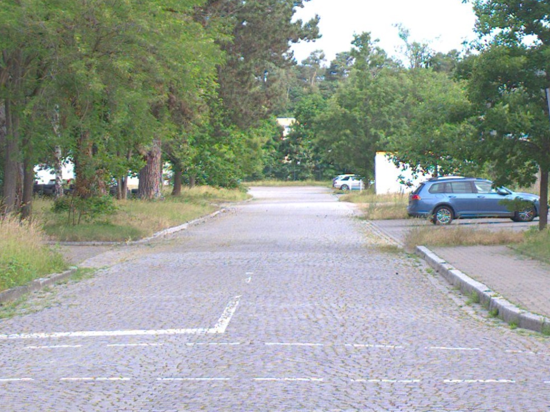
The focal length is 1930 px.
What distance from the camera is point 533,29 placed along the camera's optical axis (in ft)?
131

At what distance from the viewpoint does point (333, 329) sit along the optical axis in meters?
18.7

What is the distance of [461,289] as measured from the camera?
2679 cm

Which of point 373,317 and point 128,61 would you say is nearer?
point 373,317

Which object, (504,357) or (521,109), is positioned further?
(521,109)

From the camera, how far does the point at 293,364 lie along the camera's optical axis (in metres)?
15.2

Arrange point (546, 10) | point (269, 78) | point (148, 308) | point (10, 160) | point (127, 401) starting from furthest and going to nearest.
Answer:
point (269, 78) → point (10, 160) → point (546, 10) → point (148, 308) → point (127, 401)

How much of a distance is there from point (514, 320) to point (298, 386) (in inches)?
312

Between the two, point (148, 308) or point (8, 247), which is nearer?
point (148, 308)

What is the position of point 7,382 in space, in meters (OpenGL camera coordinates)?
(-1.91, -1.25, -13.81)

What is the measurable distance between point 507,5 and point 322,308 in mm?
21576

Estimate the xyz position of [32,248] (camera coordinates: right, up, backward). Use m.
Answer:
(-3.67, -0.64, -29.29)

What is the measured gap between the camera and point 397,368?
15.1m

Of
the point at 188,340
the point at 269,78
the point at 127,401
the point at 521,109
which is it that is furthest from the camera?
the point at 269,78

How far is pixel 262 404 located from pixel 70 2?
3390cm

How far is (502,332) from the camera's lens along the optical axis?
19169 mm

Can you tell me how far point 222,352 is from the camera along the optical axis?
16096mm

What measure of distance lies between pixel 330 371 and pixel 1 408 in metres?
3.11

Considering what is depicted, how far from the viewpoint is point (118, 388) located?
13471 millimetres

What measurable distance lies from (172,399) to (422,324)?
728 centimetres

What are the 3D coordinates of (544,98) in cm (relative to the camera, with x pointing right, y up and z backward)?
(571, 227, -4082)

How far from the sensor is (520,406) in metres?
12.6

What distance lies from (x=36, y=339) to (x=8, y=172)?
29.0m
